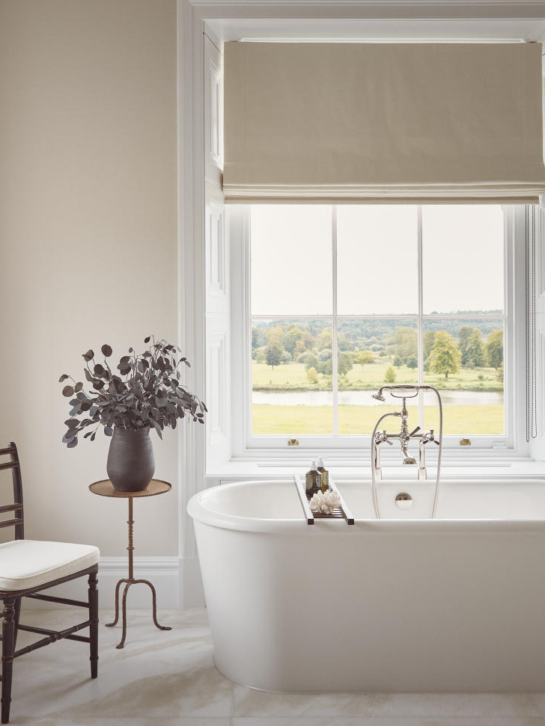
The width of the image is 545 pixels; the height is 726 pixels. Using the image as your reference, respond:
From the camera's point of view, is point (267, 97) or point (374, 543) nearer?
point (374, 543)

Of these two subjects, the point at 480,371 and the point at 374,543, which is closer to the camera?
the point at 374,543

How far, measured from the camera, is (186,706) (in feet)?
7.17

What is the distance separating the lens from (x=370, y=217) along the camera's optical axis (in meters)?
3.32

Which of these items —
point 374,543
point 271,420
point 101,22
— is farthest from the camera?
point 271,420

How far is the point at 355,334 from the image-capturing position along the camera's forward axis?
3.32m

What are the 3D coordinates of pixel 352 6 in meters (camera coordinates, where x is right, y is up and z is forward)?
(0.34, 1.53, 2.87)

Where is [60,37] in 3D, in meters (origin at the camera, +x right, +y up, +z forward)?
(-0.91, 1.39, 2.83)

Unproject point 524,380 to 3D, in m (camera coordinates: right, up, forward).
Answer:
(1.22, -0.08, 3.36)

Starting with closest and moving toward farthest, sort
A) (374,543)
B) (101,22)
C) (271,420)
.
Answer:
1. (374,543)
2. (101,22)
3. (271,420)

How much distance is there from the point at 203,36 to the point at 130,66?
34 cm

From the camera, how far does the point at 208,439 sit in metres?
3.02

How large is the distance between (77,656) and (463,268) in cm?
240

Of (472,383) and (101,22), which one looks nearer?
(101,22)

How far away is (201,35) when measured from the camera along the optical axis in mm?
2853

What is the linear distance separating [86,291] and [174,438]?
0.74 metres

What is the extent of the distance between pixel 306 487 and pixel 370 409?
91 cm

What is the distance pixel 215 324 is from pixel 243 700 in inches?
59.9

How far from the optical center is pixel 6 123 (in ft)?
9.31

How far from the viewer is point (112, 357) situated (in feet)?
9.52

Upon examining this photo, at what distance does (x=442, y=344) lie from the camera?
3349 millimetres

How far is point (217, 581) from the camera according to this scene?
2327 mm

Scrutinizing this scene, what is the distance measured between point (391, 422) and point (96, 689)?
1745 millimetres
